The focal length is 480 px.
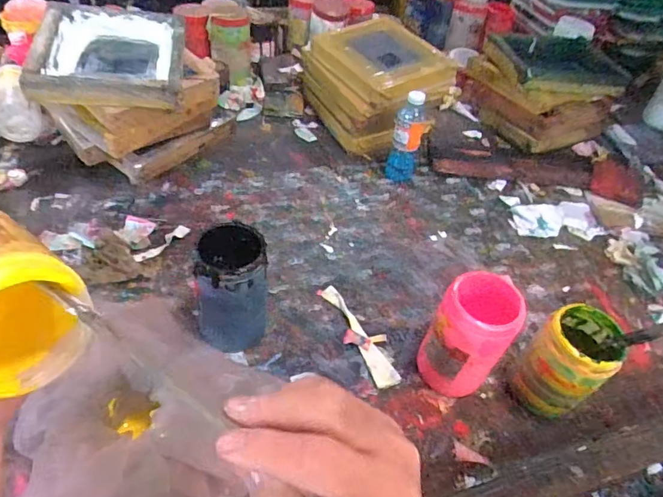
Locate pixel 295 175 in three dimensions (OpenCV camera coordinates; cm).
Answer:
(-7.6, -15.2, 99.5)

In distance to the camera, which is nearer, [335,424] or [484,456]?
[335,424]

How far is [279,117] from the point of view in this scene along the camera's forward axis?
1132 mm

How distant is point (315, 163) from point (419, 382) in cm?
53.3

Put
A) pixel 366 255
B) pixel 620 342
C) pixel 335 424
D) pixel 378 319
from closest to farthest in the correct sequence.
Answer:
pixel 335 424, pixel 620 342, pixel 378 319, pixel 366 255

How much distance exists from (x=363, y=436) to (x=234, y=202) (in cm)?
73.2

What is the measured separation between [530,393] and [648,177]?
717 millimetres

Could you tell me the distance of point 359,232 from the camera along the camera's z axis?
0.884m

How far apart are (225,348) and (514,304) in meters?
0.387

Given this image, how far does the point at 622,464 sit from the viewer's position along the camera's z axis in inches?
24.97

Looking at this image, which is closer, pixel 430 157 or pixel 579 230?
pixel 579 230

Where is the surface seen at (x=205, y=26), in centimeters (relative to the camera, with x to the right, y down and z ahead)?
(-30.5, -53.7, 114.3)

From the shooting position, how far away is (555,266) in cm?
88.2

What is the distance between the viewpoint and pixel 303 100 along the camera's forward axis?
1.180m

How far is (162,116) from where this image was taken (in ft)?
2.844

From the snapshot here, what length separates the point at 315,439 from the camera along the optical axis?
22.1 cm

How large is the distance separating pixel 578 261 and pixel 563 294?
3.89 inches

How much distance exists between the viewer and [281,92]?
1.178m

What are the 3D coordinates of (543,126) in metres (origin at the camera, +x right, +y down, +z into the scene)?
(0.491, -0.284, 1.112)

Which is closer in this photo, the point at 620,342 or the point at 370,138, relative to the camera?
the point at 620,342

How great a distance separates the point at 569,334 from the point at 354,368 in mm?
303

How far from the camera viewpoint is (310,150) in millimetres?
1055

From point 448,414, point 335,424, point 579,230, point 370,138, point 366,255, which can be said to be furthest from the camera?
point 370,138
